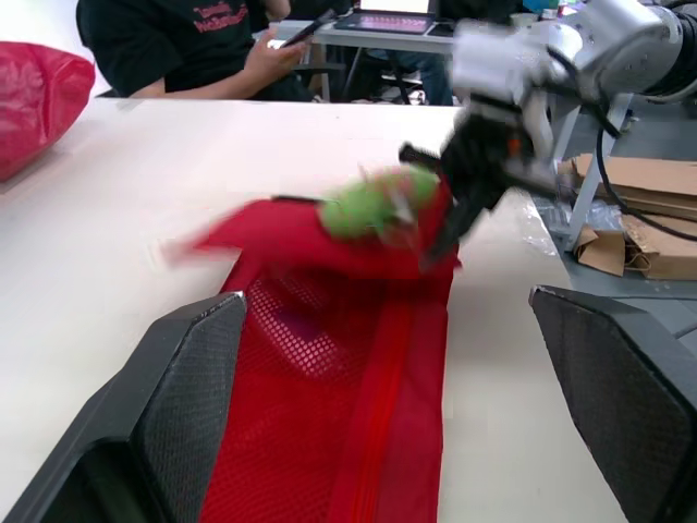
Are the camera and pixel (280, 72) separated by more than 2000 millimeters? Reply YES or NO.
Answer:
NO
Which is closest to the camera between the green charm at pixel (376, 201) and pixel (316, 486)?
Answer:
Pixel (316, 486)
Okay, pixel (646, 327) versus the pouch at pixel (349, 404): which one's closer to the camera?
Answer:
Pixel (646, 327)
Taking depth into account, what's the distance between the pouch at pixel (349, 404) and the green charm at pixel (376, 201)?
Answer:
126 millimeters
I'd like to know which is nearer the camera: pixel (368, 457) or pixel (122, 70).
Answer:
Pixel (368, 457)
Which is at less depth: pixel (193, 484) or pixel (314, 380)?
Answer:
Pixel (193, 484)
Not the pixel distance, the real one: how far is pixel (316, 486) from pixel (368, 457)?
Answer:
31 millimeters
